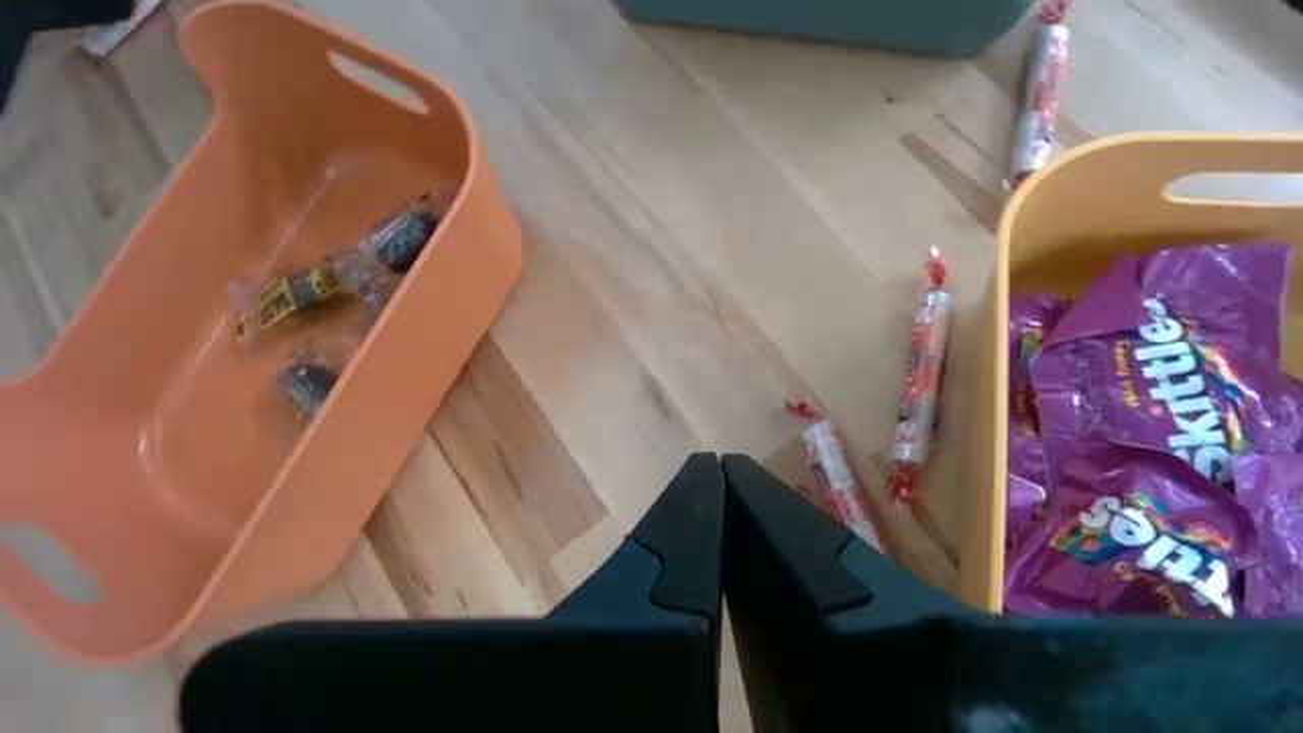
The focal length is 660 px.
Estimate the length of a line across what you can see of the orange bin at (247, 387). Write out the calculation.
Real size ≈ 21.3 cm
Edges: (97, 660), (396, 58)
Size in the image = √((396 − 97)² + (660 − 58)²) = 672 px
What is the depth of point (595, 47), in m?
0.30
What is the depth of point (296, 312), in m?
0.29
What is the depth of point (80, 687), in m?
0.27
